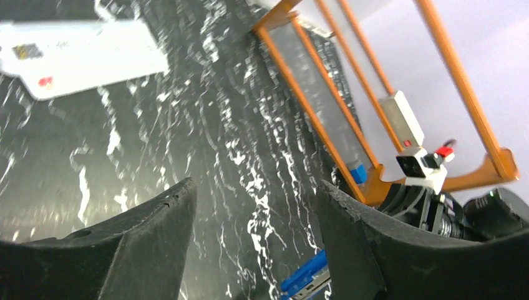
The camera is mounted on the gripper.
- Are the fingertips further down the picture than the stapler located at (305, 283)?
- No.
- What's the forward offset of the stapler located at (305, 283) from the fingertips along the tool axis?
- 0.022 metres or so.
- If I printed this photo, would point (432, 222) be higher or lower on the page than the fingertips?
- In the photo, point (432, 222) appears lower than the fingertips.
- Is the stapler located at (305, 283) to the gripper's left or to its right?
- I'd say right.
